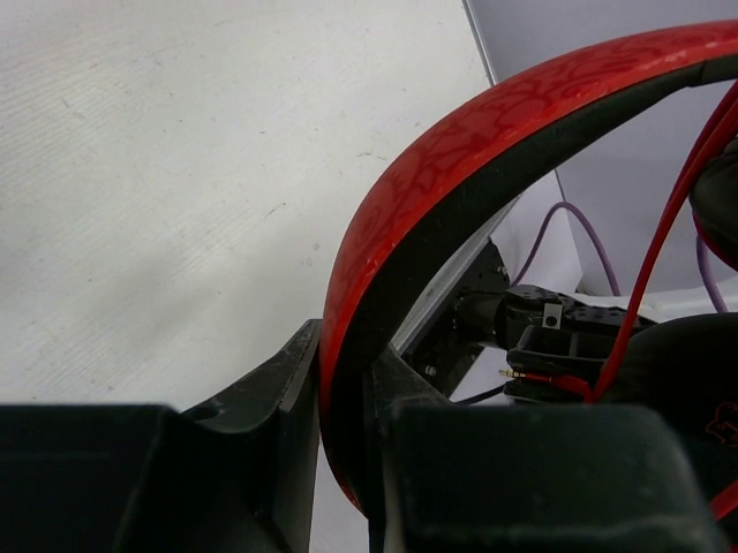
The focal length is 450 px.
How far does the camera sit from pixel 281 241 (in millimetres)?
374

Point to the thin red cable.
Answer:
[645,265]

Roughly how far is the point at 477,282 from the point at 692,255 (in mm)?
323

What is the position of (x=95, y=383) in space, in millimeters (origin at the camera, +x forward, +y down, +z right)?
(289, 66, -171)

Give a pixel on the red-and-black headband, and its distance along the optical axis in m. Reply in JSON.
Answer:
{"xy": [462, 150], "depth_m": 0.093}

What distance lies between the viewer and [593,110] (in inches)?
3.41

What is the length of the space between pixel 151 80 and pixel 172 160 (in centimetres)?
5.3

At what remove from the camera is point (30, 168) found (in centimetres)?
25.9

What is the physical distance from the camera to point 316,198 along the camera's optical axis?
1.290ft

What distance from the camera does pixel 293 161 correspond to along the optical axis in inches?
14.77

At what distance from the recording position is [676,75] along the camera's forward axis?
8.3 cm

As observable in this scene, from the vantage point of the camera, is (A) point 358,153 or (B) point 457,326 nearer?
(A) point 358,153

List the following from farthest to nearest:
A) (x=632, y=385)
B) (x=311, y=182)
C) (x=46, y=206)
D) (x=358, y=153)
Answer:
1. (x=358, y=153)
2. (x=311, y=182)
3. (x=46, y=206)
4. (x=632, y=385)

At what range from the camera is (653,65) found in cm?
8.2

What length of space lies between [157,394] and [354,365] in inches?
10.20

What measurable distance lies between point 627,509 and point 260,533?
0.056 metres

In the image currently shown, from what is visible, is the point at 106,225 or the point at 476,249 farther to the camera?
the point at 476,249

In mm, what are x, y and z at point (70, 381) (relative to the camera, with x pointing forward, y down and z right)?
(280, 63, -181)

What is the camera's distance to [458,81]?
1.679 feet
